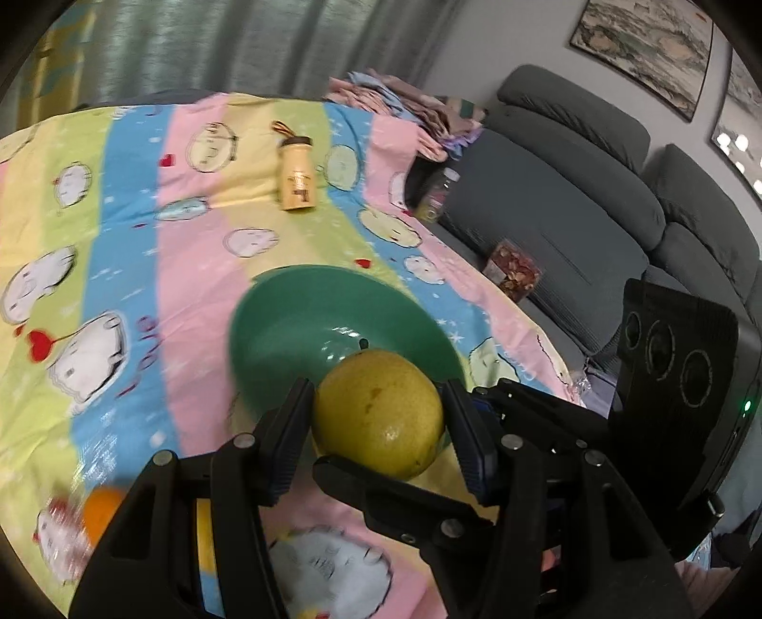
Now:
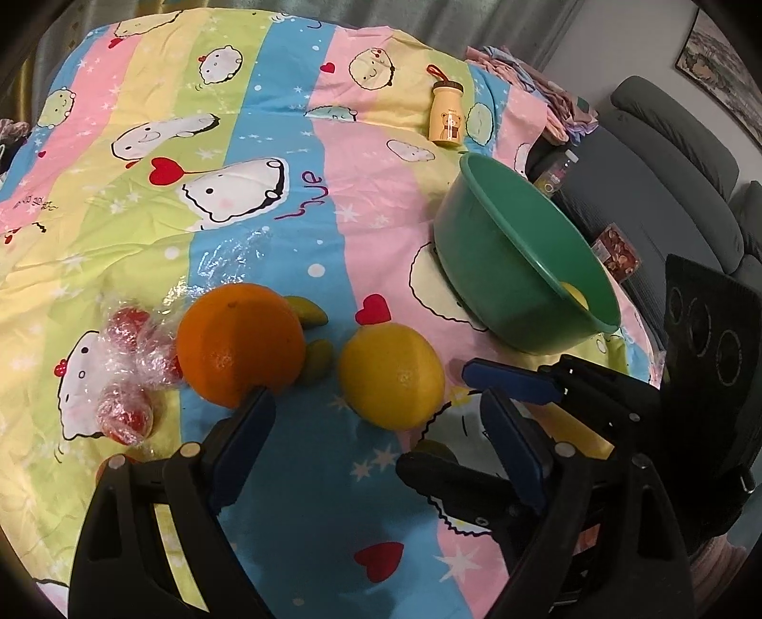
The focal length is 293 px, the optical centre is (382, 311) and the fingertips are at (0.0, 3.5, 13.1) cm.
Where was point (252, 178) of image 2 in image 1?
[95, 349]
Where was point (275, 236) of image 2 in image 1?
[118, 418]
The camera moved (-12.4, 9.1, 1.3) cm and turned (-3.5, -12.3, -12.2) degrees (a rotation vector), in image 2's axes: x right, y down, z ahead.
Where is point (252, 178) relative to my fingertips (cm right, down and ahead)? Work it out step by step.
Same point in image 1: (95, 349)
Lens distortion: too large to triangulate
Depth: about 23.8 cm
Right of the camera: about -12.4 cm
Down from the camera: about -12.7 cm
From the fingertips = (right, down, depth) - fingertips = (-12.4, -12.7, 23.8) - (0.0, 3.5, 13.1) = (-12.4, -16.2, 10.7) cm
Would closing now pinch that exact spot? no
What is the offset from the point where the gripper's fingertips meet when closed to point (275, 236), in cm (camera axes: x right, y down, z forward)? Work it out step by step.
Same point in image 1: (118, 418)
Lens distortion: too large to triangulate
Depth: about 20.3 cm
Right of the camera: about -8.0 cm
Down from the camera: about -5.6 cm
From the fingertips = (right, down, depth) - fingertips = (-8.0, -5.6, 20.3) - (0.0, 3.5, 13.1) = (-8.0, -9.1, 7.2) cm
Would closing now pinch that exact spot? no
